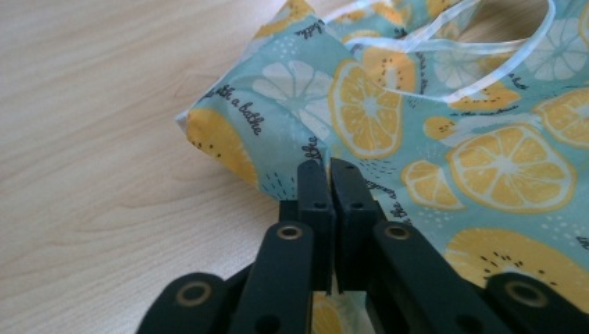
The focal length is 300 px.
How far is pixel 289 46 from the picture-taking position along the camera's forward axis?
0.461 ft

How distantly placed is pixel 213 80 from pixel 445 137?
150 millimetres

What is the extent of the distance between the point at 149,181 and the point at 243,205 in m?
0.06

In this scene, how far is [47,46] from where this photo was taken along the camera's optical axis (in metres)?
0.20

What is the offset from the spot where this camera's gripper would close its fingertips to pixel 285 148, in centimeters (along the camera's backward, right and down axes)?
(-0.5, -1.3, -1.5)

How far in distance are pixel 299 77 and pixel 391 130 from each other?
0.209 feet

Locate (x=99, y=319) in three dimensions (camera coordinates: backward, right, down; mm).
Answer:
(-139, -91, 70)

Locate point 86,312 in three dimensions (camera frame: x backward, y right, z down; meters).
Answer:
(-0.140, -0.097, 0.068)

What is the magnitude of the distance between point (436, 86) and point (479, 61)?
4.0cm

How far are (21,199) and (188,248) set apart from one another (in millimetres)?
94

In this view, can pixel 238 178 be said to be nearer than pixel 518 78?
Yes

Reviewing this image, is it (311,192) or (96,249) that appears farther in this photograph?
(96,249)

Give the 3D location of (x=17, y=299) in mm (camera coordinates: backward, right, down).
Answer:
(-140, -129, 62)

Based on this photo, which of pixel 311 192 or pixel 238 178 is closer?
pixel 311 192

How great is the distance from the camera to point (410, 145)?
16.9cm

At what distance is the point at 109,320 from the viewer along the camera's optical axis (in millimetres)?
139

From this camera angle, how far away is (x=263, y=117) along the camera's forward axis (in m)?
0.11

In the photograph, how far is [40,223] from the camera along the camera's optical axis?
155 mm

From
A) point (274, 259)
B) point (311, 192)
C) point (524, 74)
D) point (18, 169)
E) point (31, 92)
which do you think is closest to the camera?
point (274, 259)

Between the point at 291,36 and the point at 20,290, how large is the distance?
0.17m

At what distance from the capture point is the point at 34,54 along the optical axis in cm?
19.9

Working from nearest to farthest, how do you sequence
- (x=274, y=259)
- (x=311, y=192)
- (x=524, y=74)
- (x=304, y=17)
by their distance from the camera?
(x=274, y=259) → (x=311, y=192) → (x=304, y=17) → (x=524, y=74)

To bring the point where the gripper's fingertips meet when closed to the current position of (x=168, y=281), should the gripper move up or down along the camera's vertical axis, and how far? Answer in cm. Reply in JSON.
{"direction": "down", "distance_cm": 4.9}

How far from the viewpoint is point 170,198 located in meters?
0.17

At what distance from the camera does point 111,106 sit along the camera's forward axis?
187 mm

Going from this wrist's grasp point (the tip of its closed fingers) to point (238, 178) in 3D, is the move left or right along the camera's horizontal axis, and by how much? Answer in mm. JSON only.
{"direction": "left", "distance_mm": 42}

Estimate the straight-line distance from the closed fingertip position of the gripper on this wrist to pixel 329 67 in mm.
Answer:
65
